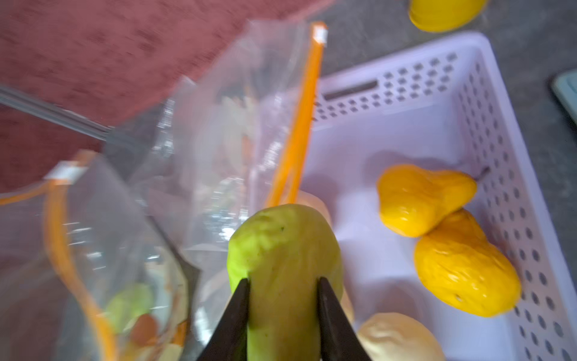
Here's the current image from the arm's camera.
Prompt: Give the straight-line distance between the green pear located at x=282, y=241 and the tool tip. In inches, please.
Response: From the fingertips, the distance to the green pear located at x=282, y=241 comes to 0.9 in.

